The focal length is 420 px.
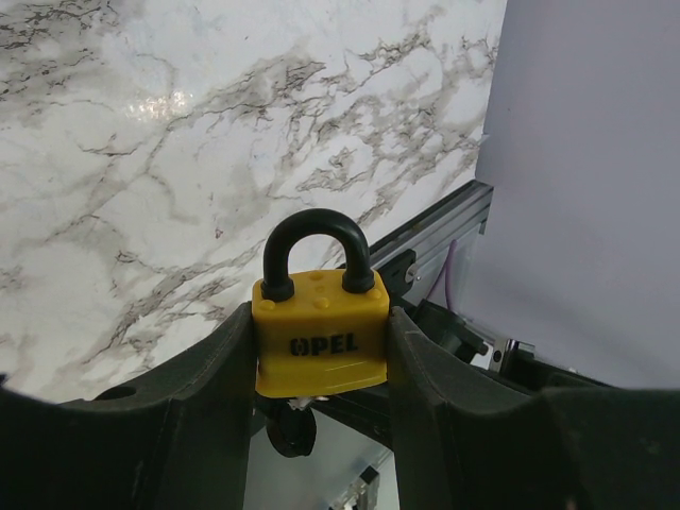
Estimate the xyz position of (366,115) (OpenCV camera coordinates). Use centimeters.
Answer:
(2.1, -13.4, 38.3)

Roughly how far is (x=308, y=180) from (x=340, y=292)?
247 millimetres

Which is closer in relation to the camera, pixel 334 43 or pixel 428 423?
pixel 428 423

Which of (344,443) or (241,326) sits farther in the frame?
(344,443)

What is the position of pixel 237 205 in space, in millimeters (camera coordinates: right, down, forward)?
(-81, -42, 320)

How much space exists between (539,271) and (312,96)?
1.677ft

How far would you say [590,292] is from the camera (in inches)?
25.00

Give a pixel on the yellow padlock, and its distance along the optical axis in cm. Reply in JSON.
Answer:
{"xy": [319, 324], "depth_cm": 12.8}

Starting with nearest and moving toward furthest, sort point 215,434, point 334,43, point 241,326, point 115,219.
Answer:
point 215,434, point 241,326, point 115,219, point 334,43

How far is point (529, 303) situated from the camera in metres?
0.72

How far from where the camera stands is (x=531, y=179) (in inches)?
24.08

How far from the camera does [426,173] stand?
0.51 meters

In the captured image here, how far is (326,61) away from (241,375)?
28.2cm

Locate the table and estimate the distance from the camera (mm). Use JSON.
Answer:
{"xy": [159, 159], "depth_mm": 260}

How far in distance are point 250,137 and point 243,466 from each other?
24.1cm

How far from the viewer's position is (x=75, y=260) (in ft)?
0.82

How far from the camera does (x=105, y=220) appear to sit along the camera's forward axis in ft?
0.82

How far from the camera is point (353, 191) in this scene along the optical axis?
0.42 metres

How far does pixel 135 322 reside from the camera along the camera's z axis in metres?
0.30
